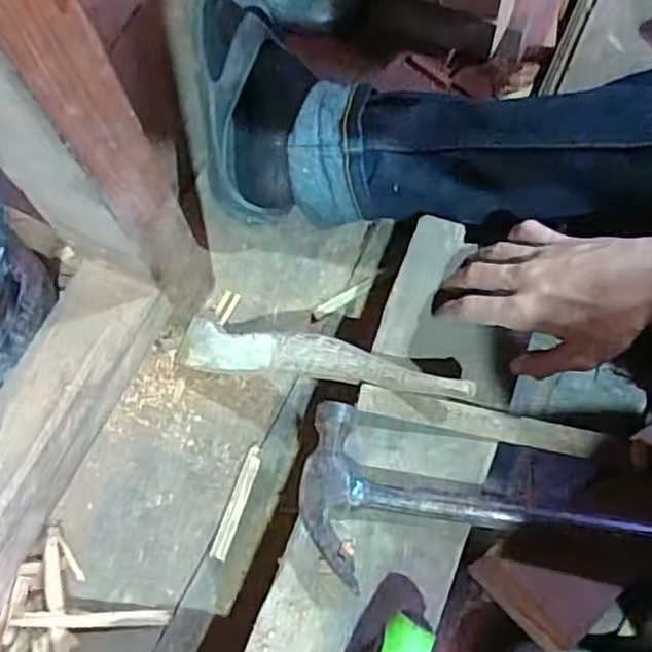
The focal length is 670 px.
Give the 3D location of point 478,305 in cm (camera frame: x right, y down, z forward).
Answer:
(10.7, -1.4, 47.1)

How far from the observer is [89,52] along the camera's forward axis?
0.369m

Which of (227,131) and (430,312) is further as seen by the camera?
(227,131)

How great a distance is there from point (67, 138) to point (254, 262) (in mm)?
300

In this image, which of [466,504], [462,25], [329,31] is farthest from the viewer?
[329,31]

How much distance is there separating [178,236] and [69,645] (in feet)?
1.114

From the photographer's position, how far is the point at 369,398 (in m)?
0.499

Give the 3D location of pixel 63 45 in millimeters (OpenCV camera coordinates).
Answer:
(-136, -145, 348)

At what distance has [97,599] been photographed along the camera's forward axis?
0.562 m

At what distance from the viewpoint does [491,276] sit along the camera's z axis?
478 millimetres

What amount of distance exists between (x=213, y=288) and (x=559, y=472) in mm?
357

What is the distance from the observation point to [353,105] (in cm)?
58.0

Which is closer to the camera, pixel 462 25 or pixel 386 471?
pixel 386 471

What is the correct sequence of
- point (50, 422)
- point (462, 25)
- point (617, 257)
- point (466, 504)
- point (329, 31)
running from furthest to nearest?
point (329, 31), point (462, 25), point (50, 422), point (466, 504), point (617, 257)

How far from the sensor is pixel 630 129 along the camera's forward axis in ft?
1.636

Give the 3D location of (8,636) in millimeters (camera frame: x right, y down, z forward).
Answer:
(-256, 250, 545)

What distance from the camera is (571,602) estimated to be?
45.8 centimetres

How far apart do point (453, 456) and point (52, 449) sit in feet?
0.995

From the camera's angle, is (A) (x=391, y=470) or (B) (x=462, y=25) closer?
(A) (x=391, y=470)

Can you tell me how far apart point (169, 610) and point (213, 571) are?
0.046 metres

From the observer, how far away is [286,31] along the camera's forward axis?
74.4 cm

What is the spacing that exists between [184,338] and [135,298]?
0.085 m

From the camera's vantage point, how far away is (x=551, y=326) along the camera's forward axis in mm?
436
